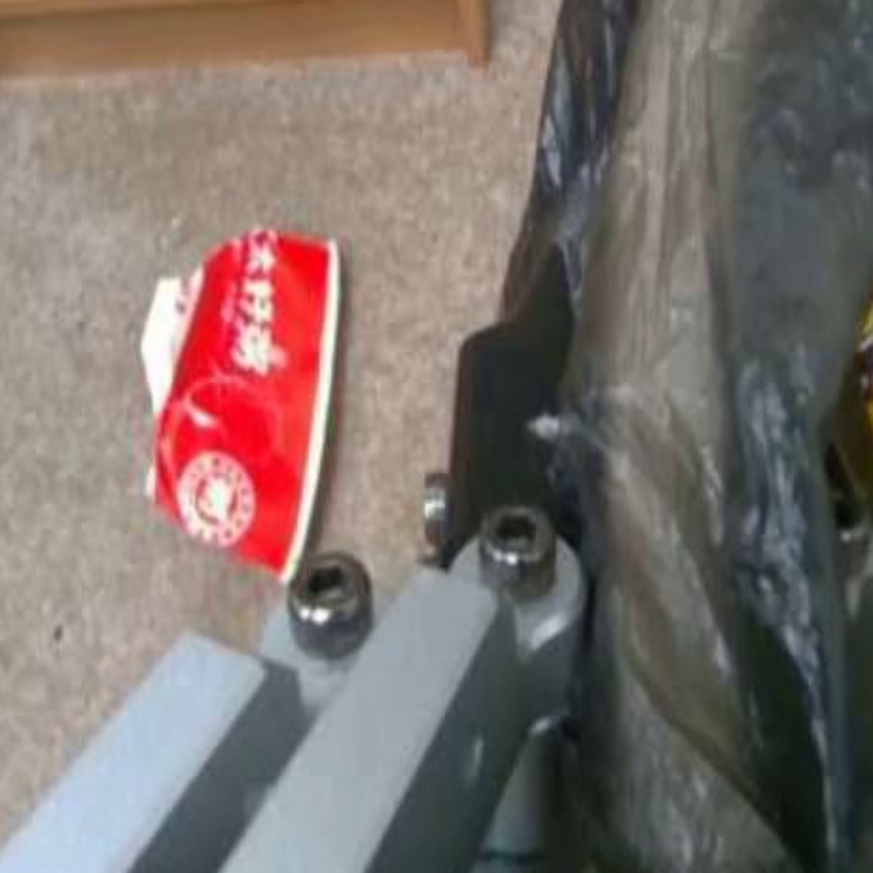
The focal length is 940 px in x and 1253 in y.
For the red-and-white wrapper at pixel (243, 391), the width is 3.9 in.
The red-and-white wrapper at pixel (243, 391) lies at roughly 20.9 in from the camera.
